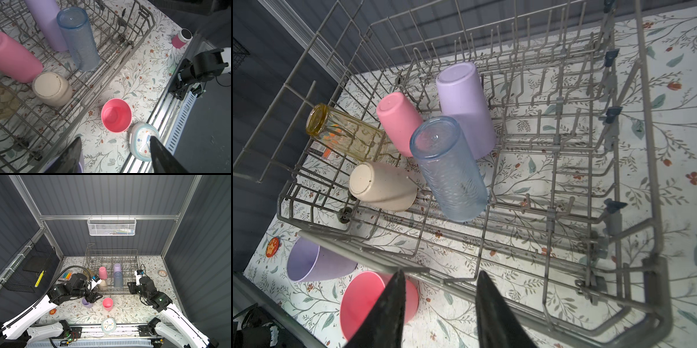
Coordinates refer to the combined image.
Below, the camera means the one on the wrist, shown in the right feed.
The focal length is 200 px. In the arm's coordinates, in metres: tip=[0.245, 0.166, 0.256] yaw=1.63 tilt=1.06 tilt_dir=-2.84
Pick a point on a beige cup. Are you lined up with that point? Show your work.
Beige cup: at (379, 186)
Spot straight below the gripper: (503, 288)
Error right in the image ~ -0.144 m
Error up in the image ~ 0.128 m
Image right, in the arm's axes = (cos(yaw), sin(yaw)) = (cos(1.63), sin(1.63)) = (-0.059, 0.998)
Image up, in the arm's axes = (-sin(yaw), cos(yaw)) = (-0.998, -0.059)
Move = error right * image right + error up * image up = -0.144 * (-0.059, 0.998) + 0.128 * (-0.998, -0.059) = (-0.119, -0.151) m
New position = tip + move = (0.245, 0.166) + (-0.119, -0.151) = (0.126, 0.015) m
Length of the move = sqrt((-0.119)**2 + (-0.151)**2) = 0.192 m
Lined up (within 0.02 m)? 0.192 >= 0.02, so no
